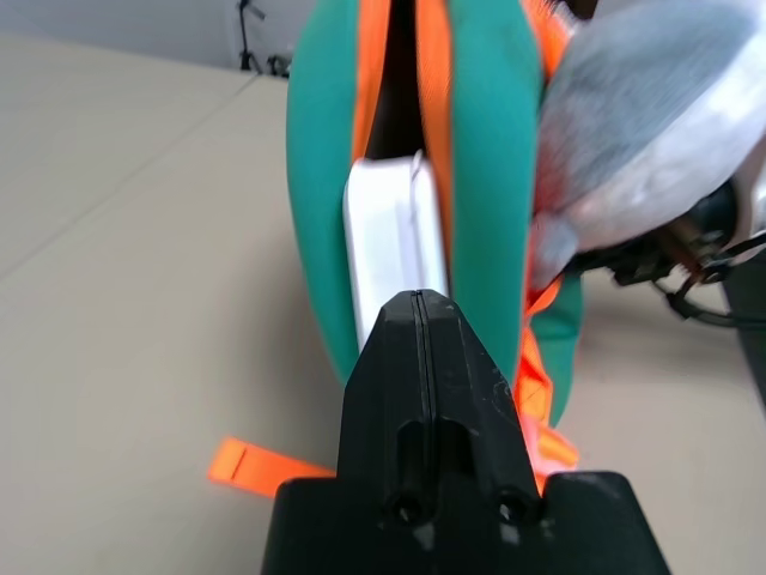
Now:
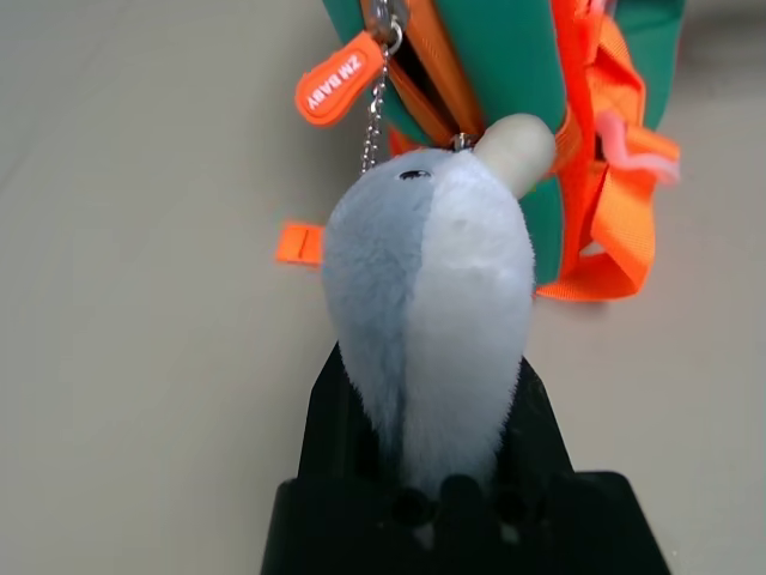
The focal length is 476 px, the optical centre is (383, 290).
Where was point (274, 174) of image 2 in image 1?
[224, 382]
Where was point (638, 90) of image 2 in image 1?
[546, 387]
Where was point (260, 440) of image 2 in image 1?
out of view
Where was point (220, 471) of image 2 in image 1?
out of view
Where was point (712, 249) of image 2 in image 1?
hidden
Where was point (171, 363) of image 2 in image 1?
out of view
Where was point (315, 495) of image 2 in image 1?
on the gripper
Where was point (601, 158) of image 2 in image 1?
hidden
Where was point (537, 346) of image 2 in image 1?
out of view
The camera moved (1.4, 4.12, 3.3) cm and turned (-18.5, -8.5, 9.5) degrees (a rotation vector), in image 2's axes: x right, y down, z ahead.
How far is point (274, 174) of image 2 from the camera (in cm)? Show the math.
Same point in image 1: (224, 382)
Lens distortion: small
Corrected for the turn = (224, 382) rotated by (18.5, 8.5, -9.5) degrees = (305, 245)
Parallax in y = 245 - 174 = 71 px
Pixels from centre = 245 - 290 = -45 px
Depth = (focal length · move down - pixels from centre · move ahead) / parallax = (476 · 4.12 - (-45) · 3.3) / 71 = (1961.12 - (-148.5)) / 71 = 2109.62 / 71 = 29.7 cm
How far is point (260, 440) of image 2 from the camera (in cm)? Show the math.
Same point in image 1: out of view, so can't triangulate
Depth ≈ 21.6 cm
